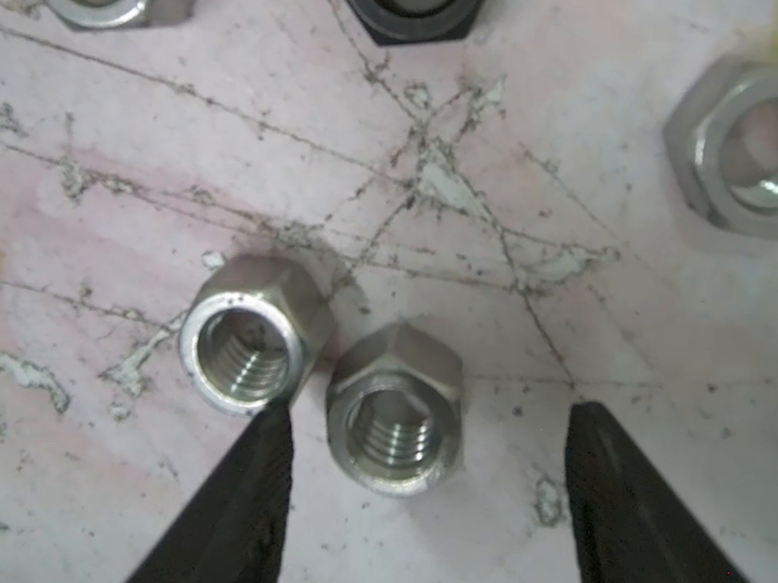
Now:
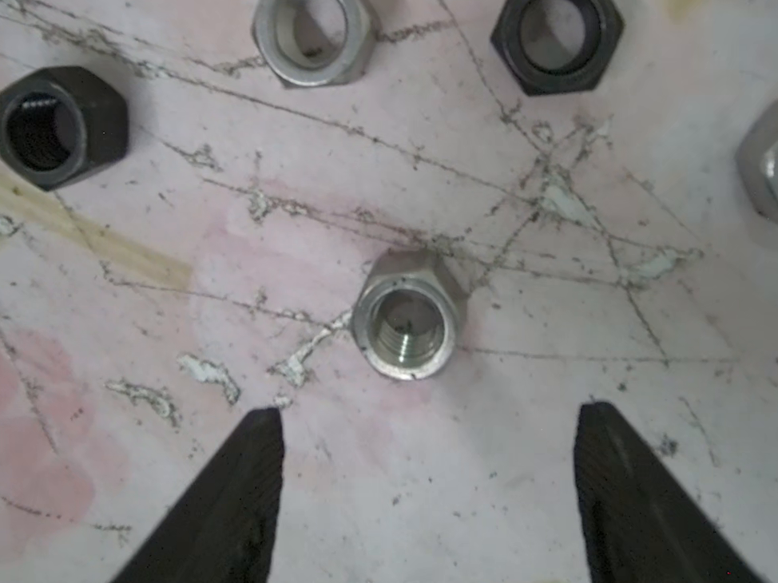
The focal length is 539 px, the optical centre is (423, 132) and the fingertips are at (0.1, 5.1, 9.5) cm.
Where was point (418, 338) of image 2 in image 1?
[264, 363]
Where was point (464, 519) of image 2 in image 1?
[333, 552]
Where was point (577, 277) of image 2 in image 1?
[462, 278]
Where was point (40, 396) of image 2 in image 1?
out of view
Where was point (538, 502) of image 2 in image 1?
[419, 538]
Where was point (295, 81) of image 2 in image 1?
[80, 22]
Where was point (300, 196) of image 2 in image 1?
[123, 169]
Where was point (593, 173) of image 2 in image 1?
[481, 149]
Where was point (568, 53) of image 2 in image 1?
out of view
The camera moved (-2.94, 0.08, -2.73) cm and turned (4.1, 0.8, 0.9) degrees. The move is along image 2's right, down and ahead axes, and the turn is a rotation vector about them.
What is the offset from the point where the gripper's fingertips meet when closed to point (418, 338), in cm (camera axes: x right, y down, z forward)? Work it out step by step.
In image 1: (264, 363)
Lens distortion: small
With the camera's turn undone = (264, 363) rotated by (-4.1, -0.8, -0.9) degrees = (254, 414)
Disparity in x = 254 - 418 = -164 px
Pixels from centre = 254 - 423 = -169 px
Depth = (focal length × move right - pixels from centre × move ahead) / disparity = (539 × (-2.94) - (-169) × (-2.73)) / (-164) = (-1584.66 - 461.37) / (-164) = -2046.03 / (-164) = 12.5 cm
Right of the camera ≈ -0.1 cm
Down from the camera ≈ 4.4 cm
Offset = (right, down, depth) - fingertips = (-0.1, 4.4, 12.5) - (0.1, 5.1, 9.5) = (-0.2, -0.7, 3.0) cm
Between the fingers? no
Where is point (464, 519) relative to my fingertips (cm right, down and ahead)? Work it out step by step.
In image 1: (333, 552)
Lens distortion: small
With the camera's turn undone = (333, 552) rotated by (-4.1, -0.8, -0.9) degrees = (327, 620)
Disparity in x = 327 - 464 = -137 px
Pixels from centre = 327 - 423 = -96 px
Depth = (focal length × move right - pixels from centre × move ahead) / disparity = (539 × (-2.94) - (-96) × (-2.73)) / (-137) = (-1584.66 - 262.08) / (-137) = -1846.74 / (-137) = 13.5 cm
Right of the camera ≈ 1.0 cm
Down from the camera ≈ 9.1 cm
Offset = (right, down, depth) - fingertips = (1.0, 9.1, 13.5) - (0.1, 5.1, 9.5) = (0.9, 4.0, 4.0) cm
Between the fingers? no
